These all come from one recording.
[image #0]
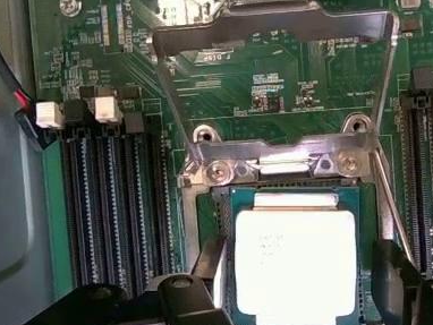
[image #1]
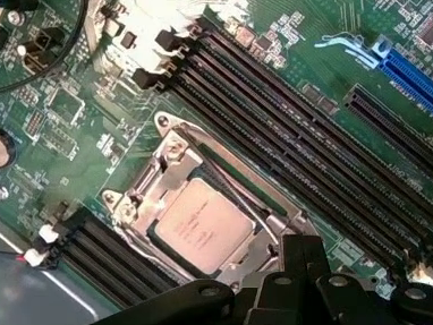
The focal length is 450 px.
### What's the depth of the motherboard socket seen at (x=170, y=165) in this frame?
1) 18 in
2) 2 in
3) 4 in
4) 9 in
4

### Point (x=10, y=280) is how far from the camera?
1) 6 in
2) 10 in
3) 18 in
2

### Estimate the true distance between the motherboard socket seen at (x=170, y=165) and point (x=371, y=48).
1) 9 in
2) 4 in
2

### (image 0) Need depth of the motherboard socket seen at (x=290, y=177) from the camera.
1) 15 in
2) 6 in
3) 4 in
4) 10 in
2

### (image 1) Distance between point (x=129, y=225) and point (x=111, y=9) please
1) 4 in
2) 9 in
1

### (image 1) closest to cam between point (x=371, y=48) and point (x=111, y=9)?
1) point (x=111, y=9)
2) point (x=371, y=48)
2

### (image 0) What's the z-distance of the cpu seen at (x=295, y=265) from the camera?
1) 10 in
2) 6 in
2

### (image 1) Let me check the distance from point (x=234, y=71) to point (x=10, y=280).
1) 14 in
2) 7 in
2

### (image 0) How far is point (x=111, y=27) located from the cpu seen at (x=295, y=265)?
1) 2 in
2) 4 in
2

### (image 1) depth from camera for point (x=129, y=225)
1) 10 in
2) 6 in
1

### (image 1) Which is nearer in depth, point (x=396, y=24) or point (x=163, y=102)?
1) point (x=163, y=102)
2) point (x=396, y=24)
2

